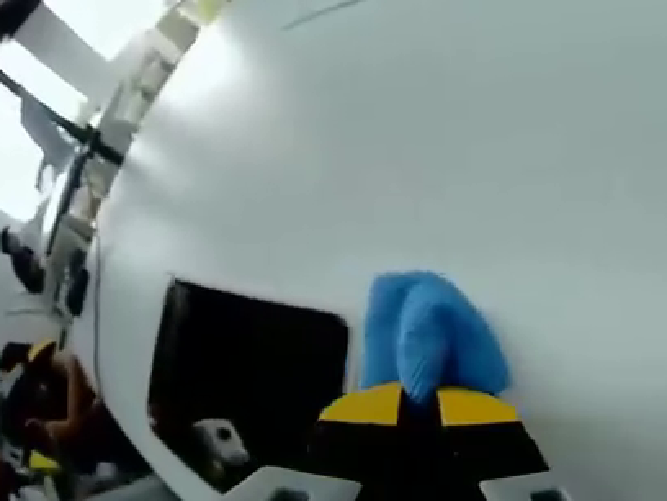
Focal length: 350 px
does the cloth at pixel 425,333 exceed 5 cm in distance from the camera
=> Yep
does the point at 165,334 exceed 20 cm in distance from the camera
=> Yep
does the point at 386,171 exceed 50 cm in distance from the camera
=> Nope
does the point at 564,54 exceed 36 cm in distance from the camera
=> Nope
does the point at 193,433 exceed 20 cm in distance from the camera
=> Yep
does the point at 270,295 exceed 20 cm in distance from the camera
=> Yep
